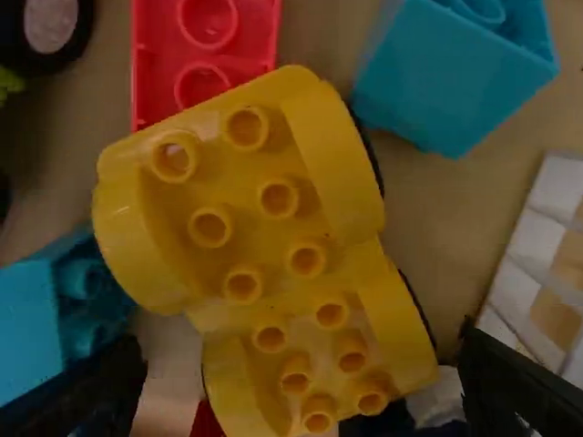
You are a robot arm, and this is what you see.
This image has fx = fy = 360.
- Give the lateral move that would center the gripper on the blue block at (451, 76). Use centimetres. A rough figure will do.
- It comes to 3 cm to the right.
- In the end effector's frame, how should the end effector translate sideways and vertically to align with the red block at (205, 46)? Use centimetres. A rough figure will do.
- You'd move 2 cm to the left and 7 cm up.
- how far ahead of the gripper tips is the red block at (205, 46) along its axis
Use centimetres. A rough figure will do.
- Around 2 cm forward.
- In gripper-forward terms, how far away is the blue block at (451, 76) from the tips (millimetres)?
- Around 14 mm forward.
